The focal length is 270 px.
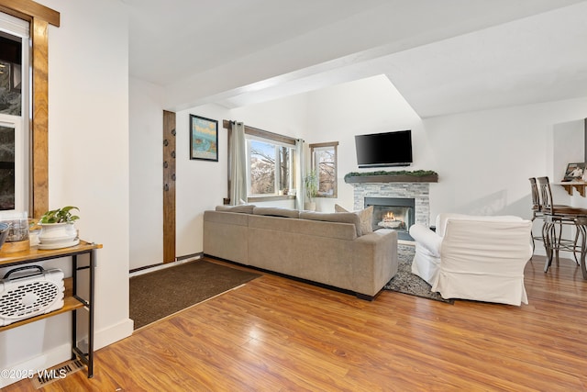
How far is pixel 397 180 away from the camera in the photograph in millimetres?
5594

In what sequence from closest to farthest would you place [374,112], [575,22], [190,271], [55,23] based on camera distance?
1. [55,23]
2. [575,22]
3. [190,271]
4. [374,112]

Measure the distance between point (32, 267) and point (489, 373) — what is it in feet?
9.47

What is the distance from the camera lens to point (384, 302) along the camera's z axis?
106 inches

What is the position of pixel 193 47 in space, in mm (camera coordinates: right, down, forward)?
(-1041, -1554, 2775)

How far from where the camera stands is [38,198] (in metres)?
1.68

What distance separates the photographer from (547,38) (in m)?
2.51

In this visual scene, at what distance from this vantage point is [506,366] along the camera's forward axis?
1.72m

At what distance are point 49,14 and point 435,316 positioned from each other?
3.72m

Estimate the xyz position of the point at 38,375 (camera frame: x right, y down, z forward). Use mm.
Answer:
(-1586, 1111, 1648)

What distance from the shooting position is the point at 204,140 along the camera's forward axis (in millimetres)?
4473

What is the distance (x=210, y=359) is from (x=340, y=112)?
20.2 feet

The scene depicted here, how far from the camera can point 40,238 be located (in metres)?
1.50

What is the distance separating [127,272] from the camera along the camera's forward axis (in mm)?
2094

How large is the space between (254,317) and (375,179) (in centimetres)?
434

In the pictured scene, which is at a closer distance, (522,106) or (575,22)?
(575,22)

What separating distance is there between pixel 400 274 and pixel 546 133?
12.1ft

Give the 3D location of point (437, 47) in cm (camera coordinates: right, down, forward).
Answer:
(148, -153, 273)

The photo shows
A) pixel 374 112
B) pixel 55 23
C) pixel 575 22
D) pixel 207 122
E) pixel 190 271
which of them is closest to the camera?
pixel 55 23

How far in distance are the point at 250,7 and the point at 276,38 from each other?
17.9 inches

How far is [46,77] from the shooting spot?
5.58ft

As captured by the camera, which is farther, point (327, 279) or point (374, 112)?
point (374, 112)

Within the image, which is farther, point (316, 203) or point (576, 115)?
point (316, 203)
